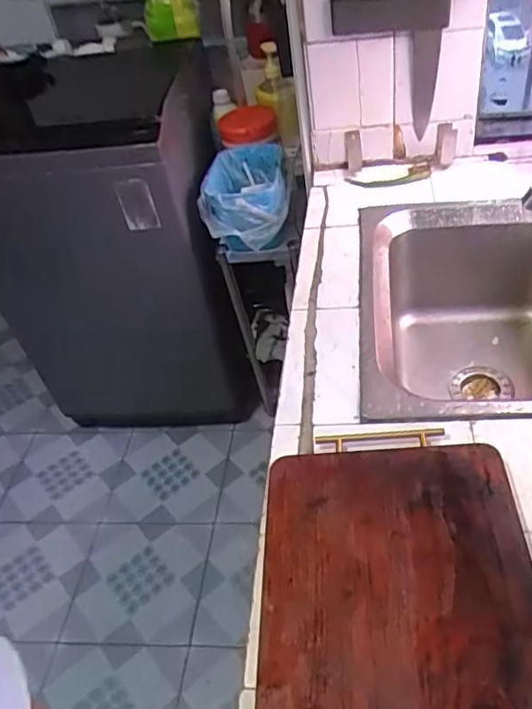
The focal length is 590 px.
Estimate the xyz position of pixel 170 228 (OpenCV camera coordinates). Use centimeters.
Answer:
(-19.2, -25.5, 124.2)

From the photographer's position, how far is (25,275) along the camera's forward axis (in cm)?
153.9

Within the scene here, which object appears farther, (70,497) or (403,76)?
(70,497)

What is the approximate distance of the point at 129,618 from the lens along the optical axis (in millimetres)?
1298

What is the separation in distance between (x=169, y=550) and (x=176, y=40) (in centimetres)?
118.8

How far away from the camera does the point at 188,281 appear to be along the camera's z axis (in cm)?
140.8

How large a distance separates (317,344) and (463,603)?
15.91 inches

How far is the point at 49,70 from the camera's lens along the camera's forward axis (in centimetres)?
134.0

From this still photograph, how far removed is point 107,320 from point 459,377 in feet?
3.190

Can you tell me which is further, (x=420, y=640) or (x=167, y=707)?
(x=167, y=707)

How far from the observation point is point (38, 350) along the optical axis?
1.684 metres

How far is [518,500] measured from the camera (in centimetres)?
58.3

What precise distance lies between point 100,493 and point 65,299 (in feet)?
1.648

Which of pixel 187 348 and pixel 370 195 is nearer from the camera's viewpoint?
pixel 370 195

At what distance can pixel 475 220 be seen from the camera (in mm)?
978

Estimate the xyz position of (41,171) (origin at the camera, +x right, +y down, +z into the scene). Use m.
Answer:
(-0.429, -0.352, 1.205)

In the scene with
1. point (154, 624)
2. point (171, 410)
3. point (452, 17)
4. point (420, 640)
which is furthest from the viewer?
point (171, 410)

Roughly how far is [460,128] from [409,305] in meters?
0.337

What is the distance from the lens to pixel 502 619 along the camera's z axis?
0.481 meters

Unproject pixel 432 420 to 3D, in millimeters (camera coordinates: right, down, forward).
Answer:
(197, 78, 674)

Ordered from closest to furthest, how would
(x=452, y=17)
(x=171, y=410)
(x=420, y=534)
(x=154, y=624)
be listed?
(x=420, y=534), (x=452, y=17), (x=154, y=624), (x=171, y=410)

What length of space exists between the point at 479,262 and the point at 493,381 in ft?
0.728

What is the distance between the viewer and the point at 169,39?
1.430 m
